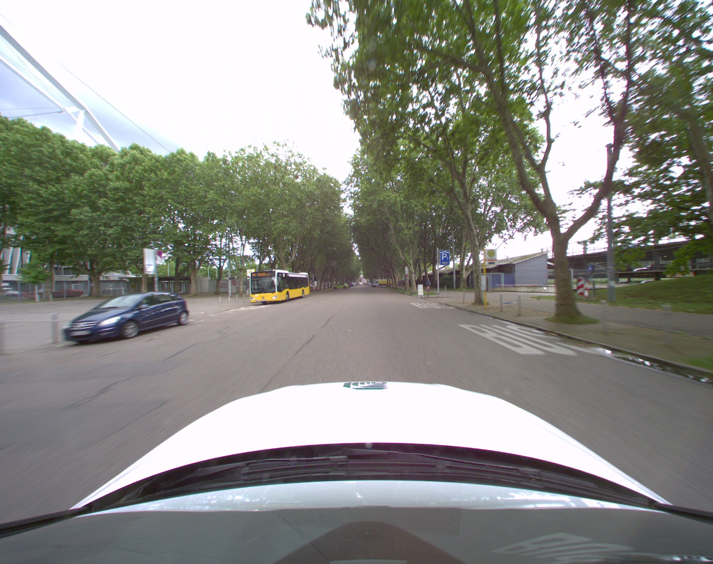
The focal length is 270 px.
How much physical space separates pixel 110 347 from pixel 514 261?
130ft

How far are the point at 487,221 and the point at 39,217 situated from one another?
57.3m

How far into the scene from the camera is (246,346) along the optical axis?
6684 mm

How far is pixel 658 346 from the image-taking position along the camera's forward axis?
6145mm

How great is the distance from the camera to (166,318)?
10900 millimetres

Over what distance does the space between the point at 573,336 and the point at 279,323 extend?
9.71m

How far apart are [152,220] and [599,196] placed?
41703 mm

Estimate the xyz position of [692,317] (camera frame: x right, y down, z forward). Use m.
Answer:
(11.75, 1.30, 9.48)

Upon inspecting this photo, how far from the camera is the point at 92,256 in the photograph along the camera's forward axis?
36949 millimetres

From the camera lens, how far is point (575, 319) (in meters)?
9.14

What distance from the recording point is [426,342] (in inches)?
263

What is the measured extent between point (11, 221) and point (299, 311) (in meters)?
56.3

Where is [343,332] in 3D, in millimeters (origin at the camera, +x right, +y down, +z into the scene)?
(-563, 1574, 8164)

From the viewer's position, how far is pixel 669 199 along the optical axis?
1911 centimetres

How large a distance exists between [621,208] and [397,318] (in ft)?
76.9

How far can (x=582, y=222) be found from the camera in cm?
936

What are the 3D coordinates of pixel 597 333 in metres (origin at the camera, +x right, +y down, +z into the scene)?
(6.71, 1.49, 7.57)

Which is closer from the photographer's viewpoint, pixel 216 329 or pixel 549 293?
pixel 216 329

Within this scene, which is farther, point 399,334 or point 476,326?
point 476,326

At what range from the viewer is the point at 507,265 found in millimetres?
37725

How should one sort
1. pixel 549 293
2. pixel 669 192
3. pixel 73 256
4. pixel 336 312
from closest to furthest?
pixel 336 312, pixel 669 192, pixel 549 293, pixel 73 256

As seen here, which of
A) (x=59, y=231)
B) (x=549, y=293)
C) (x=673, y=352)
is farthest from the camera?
(x=59, y=231)

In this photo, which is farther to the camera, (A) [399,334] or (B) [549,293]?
(B) [549,293]
